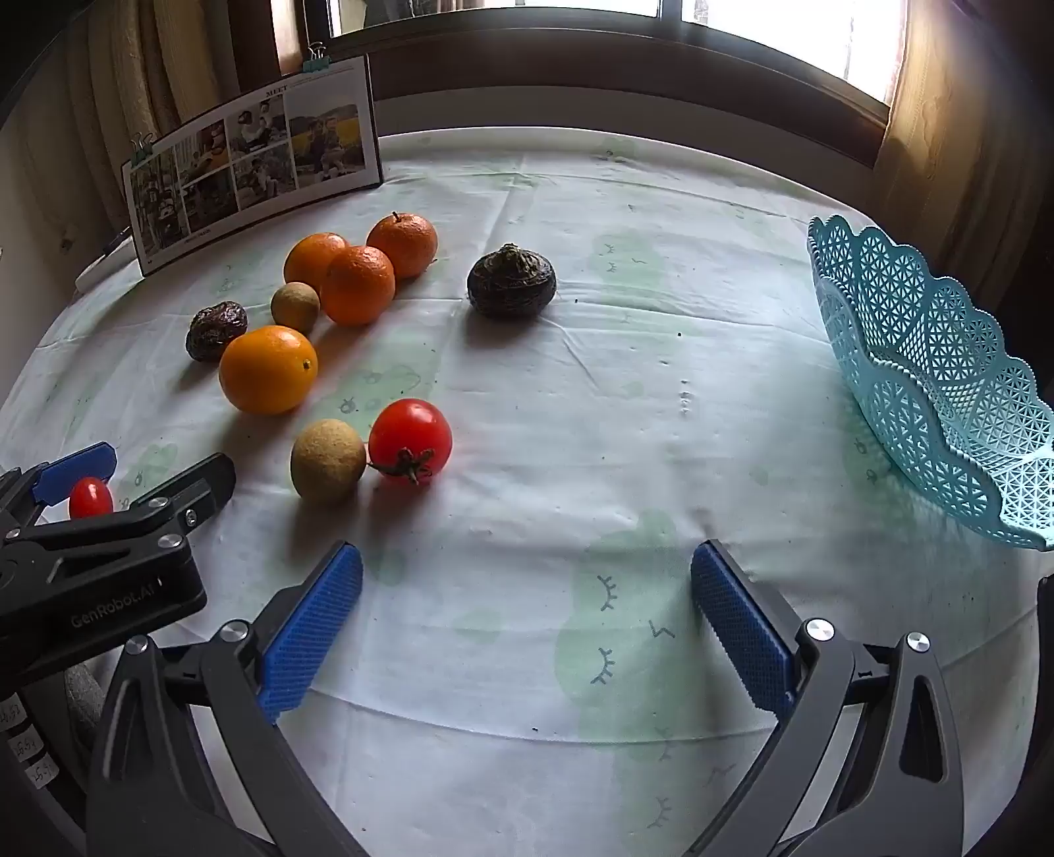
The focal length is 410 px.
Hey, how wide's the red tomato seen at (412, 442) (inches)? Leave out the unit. 1.0
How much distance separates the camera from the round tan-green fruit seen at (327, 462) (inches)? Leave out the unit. 4.5
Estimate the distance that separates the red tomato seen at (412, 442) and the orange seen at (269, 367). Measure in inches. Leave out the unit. 2.7
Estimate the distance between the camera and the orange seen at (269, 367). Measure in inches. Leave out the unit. 5.1
